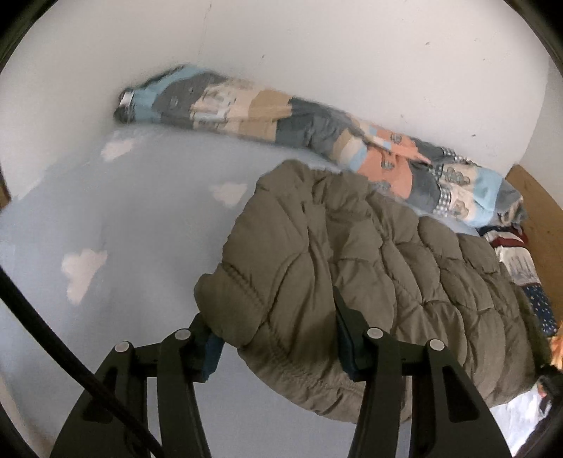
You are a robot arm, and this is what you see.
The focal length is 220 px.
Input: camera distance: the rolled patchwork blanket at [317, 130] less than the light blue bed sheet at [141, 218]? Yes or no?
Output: no
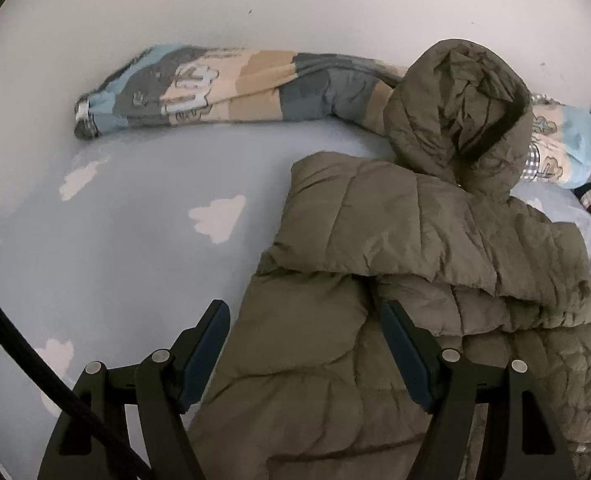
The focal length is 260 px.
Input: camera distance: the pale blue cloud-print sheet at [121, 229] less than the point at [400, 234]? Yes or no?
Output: no
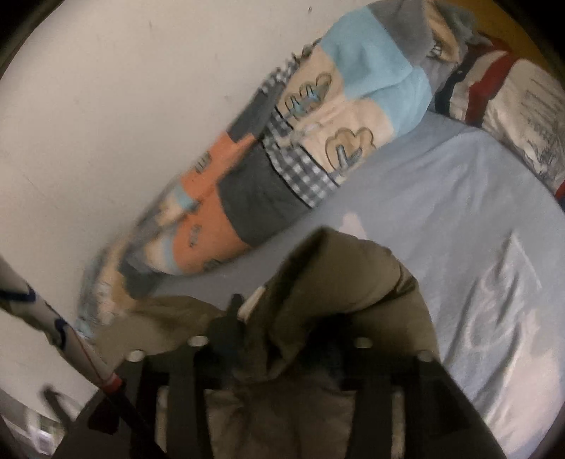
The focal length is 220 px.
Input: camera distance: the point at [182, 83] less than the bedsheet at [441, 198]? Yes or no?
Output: no
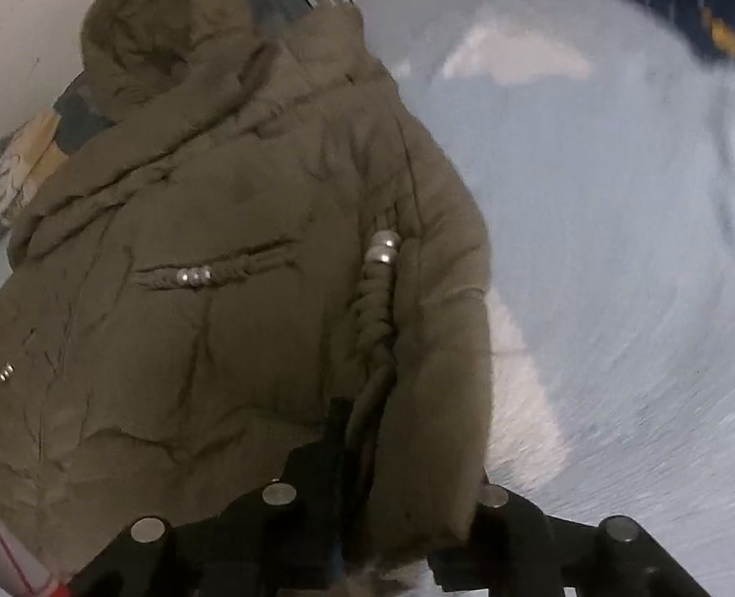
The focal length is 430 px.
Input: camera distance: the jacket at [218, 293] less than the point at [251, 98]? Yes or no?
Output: yes
